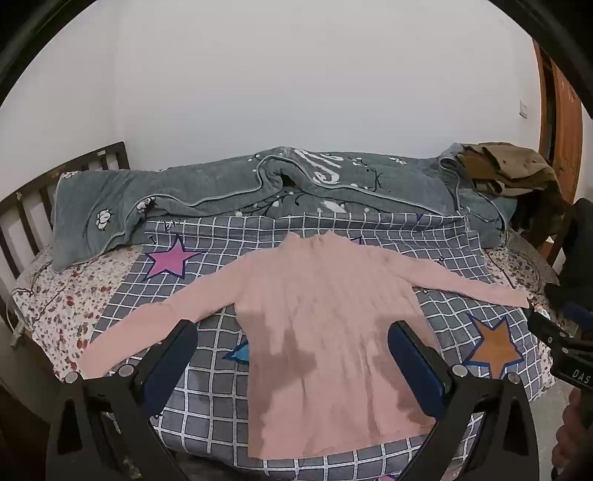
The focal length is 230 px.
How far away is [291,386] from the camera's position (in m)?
0.283

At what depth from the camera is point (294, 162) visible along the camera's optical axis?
0.621 metres

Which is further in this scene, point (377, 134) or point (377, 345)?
point (377, 134)

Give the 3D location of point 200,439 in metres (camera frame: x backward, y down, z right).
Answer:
(-0.230, 0.263, -0.134)

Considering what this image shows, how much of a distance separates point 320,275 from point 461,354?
33.3 centimetres

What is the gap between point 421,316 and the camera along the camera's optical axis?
37.1cm

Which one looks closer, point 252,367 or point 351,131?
point 252,367

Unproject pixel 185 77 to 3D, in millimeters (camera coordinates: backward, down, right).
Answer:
(-696, -808, -482)

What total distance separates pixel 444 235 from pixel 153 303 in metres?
0.829

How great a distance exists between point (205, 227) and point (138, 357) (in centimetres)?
38.4

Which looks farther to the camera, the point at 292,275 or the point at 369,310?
the point at 292,275

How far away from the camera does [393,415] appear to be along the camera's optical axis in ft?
0.811

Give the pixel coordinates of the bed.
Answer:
(56, 315)

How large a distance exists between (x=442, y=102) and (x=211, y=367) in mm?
1286

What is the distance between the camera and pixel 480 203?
561 mm

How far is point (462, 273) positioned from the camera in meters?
0.494

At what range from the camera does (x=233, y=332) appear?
0.369 meters

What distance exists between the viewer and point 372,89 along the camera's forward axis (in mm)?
729

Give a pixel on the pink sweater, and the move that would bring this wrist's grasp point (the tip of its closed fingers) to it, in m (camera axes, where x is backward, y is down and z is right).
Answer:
(326, 326), offset (-0.236, 0.080, 0.056)
